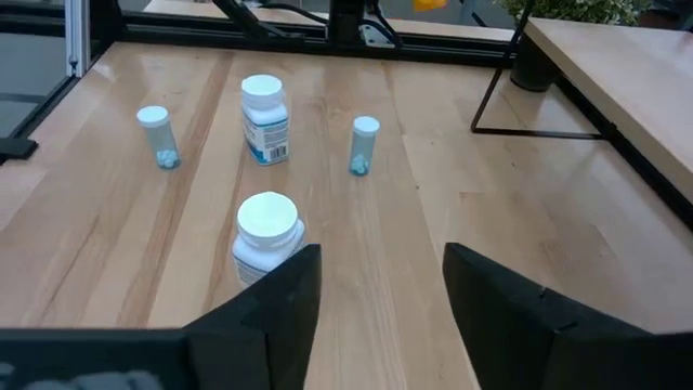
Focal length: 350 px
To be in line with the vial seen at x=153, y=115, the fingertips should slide 194 mm to the left.
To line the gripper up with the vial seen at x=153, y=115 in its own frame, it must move 13 mm up.
